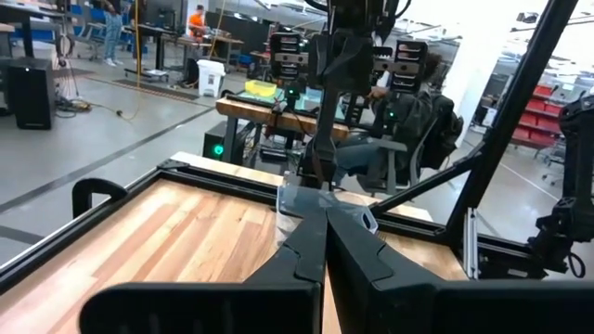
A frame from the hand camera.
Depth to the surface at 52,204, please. 1.948 meters
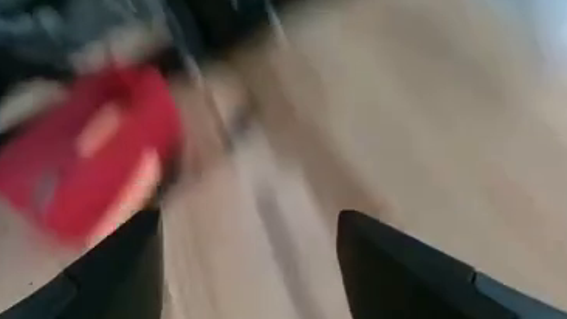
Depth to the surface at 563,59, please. 0.406 meters
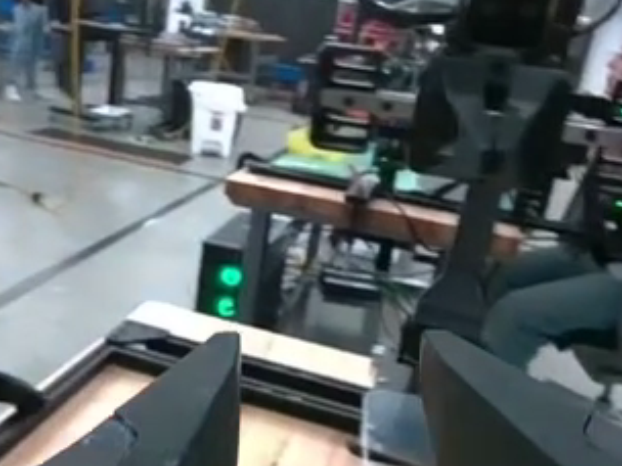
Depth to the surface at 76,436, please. 0.629 meters
